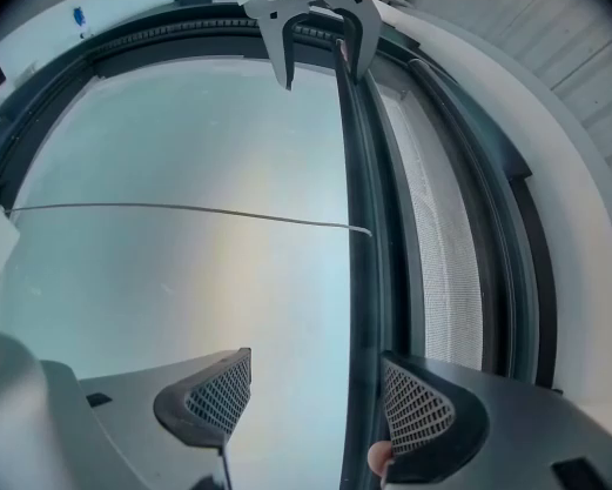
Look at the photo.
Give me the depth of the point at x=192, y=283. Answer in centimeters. 13.8 cm from the camera.
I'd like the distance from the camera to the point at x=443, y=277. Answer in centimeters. Looks like 20.5 cm.
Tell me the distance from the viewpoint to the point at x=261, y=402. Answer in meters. I'd estimate 0.117 m.
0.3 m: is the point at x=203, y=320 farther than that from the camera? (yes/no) No.
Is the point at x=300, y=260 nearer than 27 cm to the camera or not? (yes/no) Yes.
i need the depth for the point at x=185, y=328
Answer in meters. Looks like 0.124 m.
